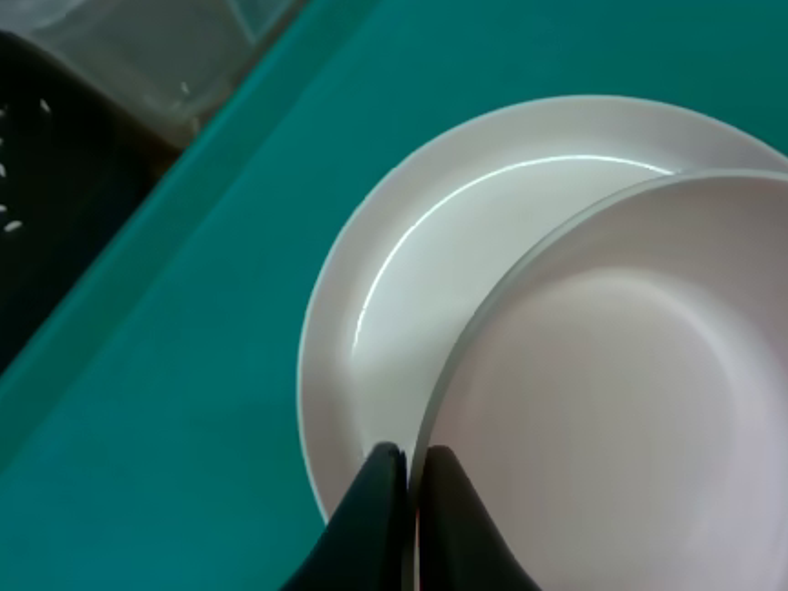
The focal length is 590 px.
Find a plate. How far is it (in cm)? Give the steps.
Location: (548, 154)
Endpoints: (298, 386), (681, 110)
Size in the image = sqrt((681 - 298)^2 + (386 - 110)^2) = 472 px
True size: about 15.6 cm
Distance from the camera = focal length * true size / size in the image = 590 * 15.6 / 472 = 19.5 cm
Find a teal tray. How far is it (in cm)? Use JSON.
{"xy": [114, 480], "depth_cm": 20.5}
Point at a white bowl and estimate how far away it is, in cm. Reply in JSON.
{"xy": [714, 409], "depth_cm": 13.6}
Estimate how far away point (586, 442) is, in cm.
12.8
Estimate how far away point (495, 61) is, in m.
0.24
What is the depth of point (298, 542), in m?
0.19
